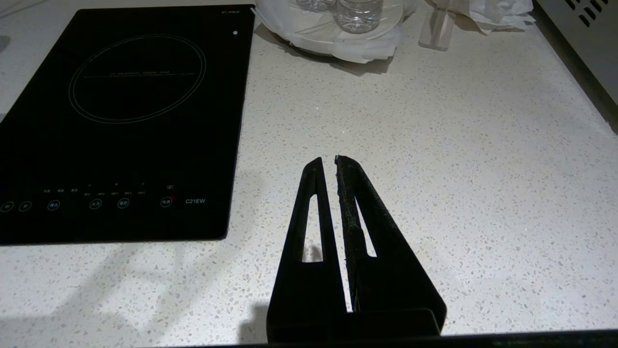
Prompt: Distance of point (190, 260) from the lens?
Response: Depth: 30.8 centimetres.

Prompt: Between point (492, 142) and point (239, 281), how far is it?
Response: Roughly 33.8 centimetres in a straight line.

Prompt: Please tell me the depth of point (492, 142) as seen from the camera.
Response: It's roughly 38.4 centimetres from the lens.

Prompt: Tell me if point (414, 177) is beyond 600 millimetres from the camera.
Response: No.

